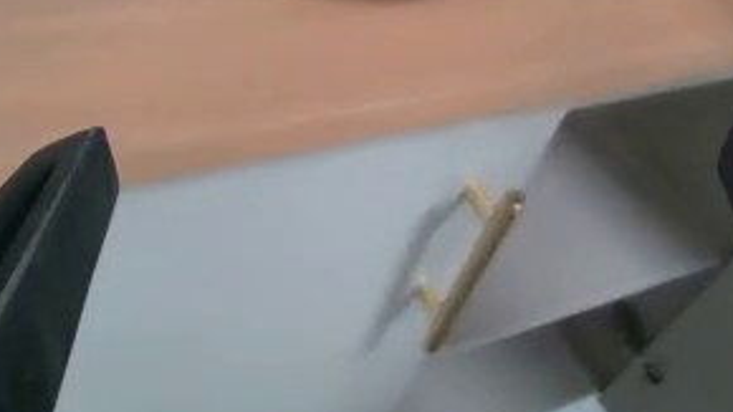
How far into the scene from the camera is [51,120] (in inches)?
8.88

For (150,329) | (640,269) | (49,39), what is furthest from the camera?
(640,269)

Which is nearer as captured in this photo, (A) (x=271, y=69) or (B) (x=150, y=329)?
(A) (x=271, y=69)

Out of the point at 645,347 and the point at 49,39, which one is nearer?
the point at 49,39

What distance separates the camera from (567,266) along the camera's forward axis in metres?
0.734

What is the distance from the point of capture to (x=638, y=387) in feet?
2.970

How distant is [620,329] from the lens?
0.907 m

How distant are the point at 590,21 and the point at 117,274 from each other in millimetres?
211

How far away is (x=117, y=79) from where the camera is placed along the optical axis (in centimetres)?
24.3

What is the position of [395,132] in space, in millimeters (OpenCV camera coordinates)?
(10, -25, 281)

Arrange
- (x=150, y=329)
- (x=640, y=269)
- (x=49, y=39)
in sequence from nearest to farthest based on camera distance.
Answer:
1. (x=49, y=39)
2. (x=150, y=329)
3. (x=640, y=269)

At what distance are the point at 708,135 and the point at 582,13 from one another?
0.479 metres

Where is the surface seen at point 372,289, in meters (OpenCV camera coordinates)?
(0.003, 0.042, 0.421)

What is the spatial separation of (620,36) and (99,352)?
24.8 centimetres

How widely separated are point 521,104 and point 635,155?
1.900ft

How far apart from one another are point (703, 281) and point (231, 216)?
63.6 centimetres

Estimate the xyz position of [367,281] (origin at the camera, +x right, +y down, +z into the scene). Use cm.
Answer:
(0.0, 3.7, 40.7)

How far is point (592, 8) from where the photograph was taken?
34.5 centimetres

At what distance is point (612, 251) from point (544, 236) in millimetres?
66

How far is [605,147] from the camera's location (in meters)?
0.842

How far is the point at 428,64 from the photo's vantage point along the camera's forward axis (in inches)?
11.37

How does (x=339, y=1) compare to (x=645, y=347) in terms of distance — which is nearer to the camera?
(x=339, y=1)

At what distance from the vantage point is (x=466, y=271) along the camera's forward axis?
416 millimetres
